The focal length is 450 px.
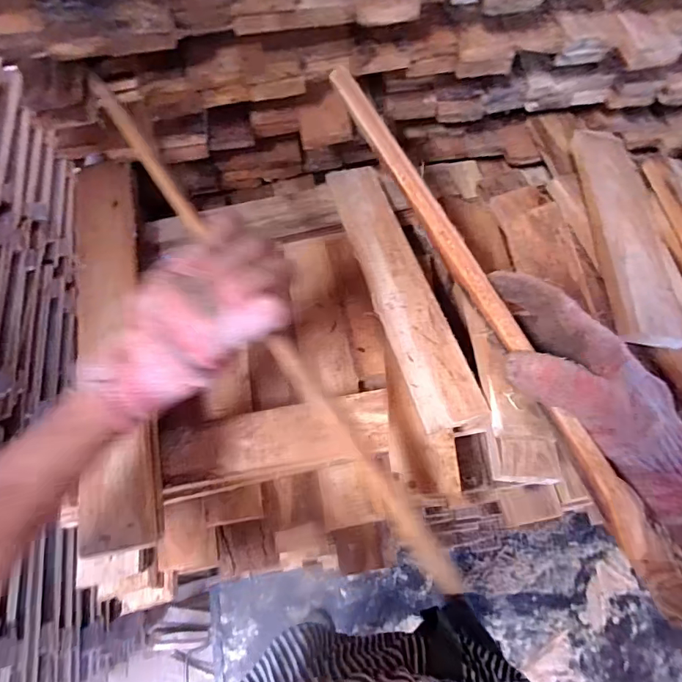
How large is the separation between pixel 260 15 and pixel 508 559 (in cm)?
132.3

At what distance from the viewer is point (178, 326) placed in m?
0.312

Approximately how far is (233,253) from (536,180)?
582 millimetres

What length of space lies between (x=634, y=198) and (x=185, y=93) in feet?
1.815

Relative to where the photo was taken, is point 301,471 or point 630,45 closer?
point 301,471

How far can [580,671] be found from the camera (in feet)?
3.672

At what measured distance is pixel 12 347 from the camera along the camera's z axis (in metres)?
1.013

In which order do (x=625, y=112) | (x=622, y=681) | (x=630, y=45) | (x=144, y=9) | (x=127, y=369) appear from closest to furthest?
(x=127, y=369) → (x=144, y=9) → (x=630, y=45) → (x=625, y=112) → (x=622, y=681)

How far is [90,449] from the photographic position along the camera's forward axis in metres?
0.303

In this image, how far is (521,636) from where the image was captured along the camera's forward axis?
1.149 m

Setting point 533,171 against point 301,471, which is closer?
point 301,471

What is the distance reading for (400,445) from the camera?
0.439m

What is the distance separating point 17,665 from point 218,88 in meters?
1.070

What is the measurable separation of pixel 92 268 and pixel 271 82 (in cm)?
30.2

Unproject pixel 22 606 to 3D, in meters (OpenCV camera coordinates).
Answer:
(-0.625, 0.521, 0.885)

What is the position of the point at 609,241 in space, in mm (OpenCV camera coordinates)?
(296, -109, 497)

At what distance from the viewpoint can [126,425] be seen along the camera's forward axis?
316mm

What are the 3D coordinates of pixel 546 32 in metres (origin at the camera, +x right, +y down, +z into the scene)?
(0.249, -0.373, 0.545)

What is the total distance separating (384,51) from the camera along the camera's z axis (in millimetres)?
529

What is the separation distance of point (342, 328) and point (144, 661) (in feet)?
6.125

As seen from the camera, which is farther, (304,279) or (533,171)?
(533,171)

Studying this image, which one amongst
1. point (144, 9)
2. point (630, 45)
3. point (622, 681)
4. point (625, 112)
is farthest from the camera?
point (622, 681)

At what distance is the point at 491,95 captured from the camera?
623mm
